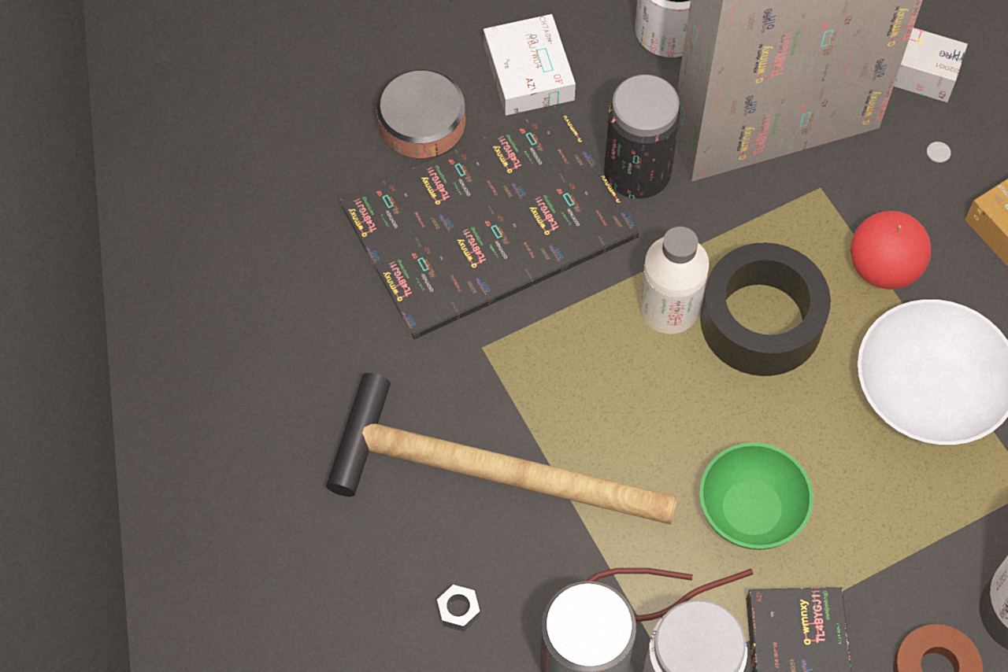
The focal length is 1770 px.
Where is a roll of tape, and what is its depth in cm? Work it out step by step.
Position in the image: (777, 275)
Edge pixels: (748, 374), (781, 245)
Size in pixels = √((781 - 748)² + (374 - 245)²) = 133 px
Actual size ≈ 12.2 cm
Depth = focal length × actual size / size in pixels = 1770 × 12.2 / 133 = 162.4 cm
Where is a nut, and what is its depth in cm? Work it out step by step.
Position in the image: (458, 596)
Edge pixels: (452, 585), (464, 631)
Size in pixels = √((464 - 452)² + (631 - 585)²) = 48 px
Actual size ≈ 4.1 cm
Depth = focal length × actual size / size in pixels = 1770 × 4.1 / 48 = 151.2 cm
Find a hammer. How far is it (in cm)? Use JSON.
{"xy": [475, 463], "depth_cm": 154.3}
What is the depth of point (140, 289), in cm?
164.9
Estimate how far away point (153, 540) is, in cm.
153.8
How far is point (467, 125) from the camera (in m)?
1.729
